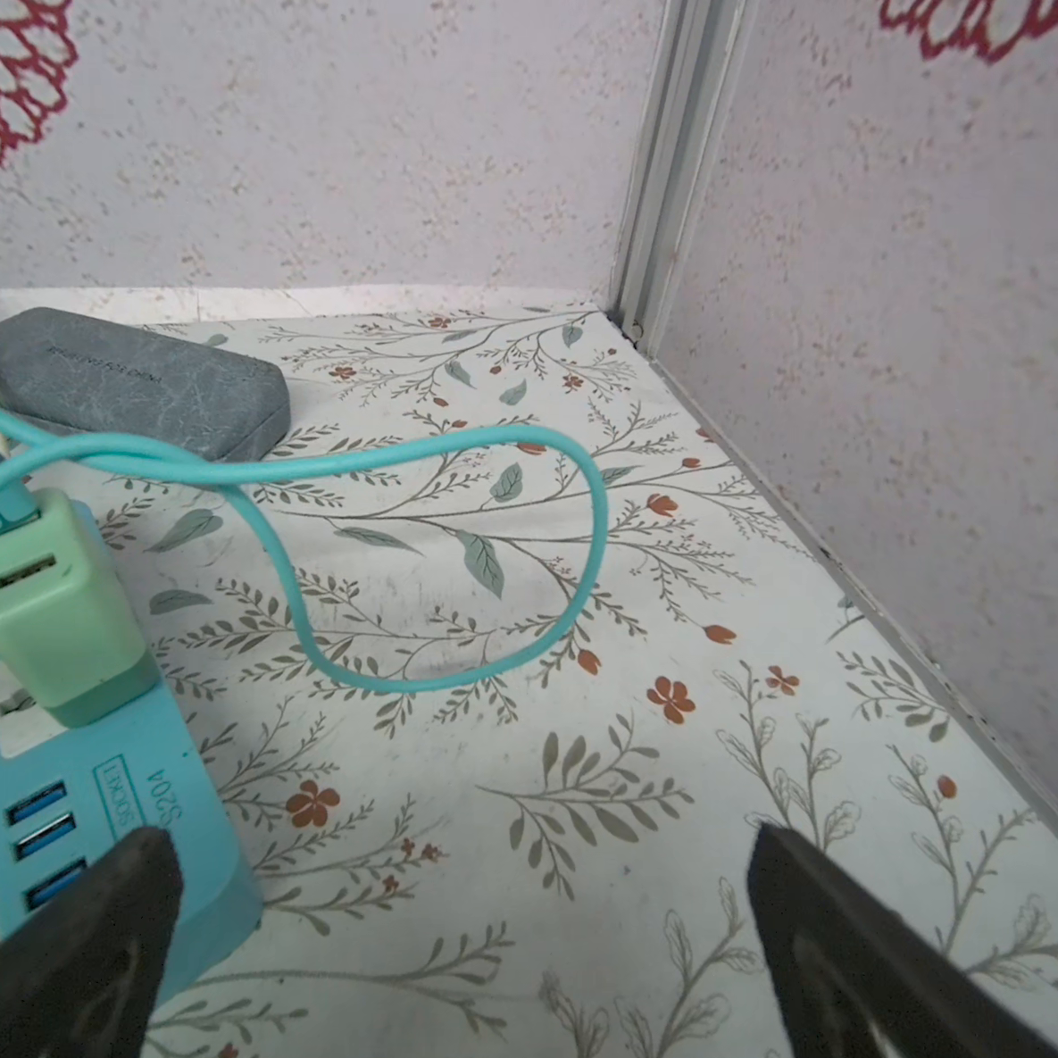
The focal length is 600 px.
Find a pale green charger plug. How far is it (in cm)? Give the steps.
Pixel: (53, 615)
Edge pixels: (9, 530), (109, 710)
Apparent size = √((109 - 9)² + (710 - 530)²) = 206 px
Physical size ≈ 5.2 cm
Depth = focal length · physical size / apparent size = 600 · 5.2 / 206 = 15.1 cm
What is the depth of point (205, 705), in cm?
20.6
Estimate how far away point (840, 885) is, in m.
0.079
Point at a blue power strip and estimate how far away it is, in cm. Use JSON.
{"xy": [112, 775], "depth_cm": 16.0}
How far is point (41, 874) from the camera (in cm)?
14.3
